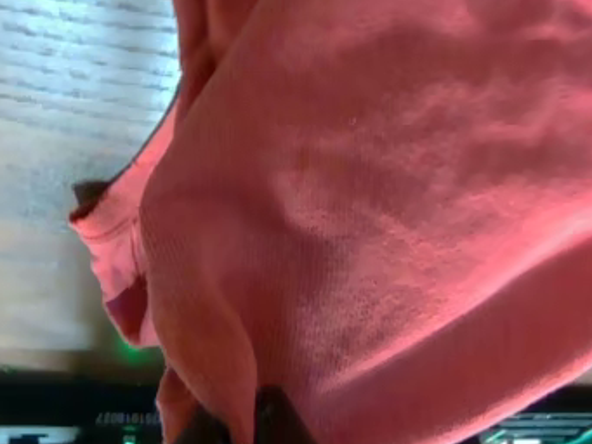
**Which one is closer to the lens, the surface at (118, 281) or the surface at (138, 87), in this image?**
surface at (138, 87)

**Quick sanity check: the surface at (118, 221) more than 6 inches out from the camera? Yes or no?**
yes

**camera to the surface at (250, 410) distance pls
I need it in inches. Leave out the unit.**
3.3

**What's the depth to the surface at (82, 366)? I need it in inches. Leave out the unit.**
12.9

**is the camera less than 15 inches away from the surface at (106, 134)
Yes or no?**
yes

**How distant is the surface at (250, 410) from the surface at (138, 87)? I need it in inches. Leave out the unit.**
5.0

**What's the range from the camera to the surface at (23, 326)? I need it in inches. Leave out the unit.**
11.1

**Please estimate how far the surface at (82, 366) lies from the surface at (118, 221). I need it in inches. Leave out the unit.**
5.9

